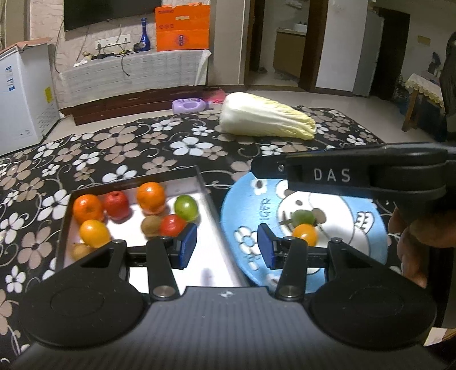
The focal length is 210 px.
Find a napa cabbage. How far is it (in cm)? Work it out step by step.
Location: (264, 116)
Edge pixels: (266, 136), (269, 99)
Span in the image = sqrt((269 - 266)^2 + (136 - 99)^2) = 37 px
True span: about 7.5 cm
Depth = focal length * true span / span in the image = 210 * 7.5 / 37 = 42.6 cm
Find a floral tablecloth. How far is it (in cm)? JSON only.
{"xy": [113, 148], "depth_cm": 37.9}
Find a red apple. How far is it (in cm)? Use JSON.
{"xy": [116, 205], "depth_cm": 22.9}
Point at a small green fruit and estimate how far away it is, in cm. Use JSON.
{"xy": [303, 217], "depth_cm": 23.5}
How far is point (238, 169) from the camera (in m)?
0.345
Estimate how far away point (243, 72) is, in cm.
205.5
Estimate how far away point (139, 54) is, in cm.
135.4
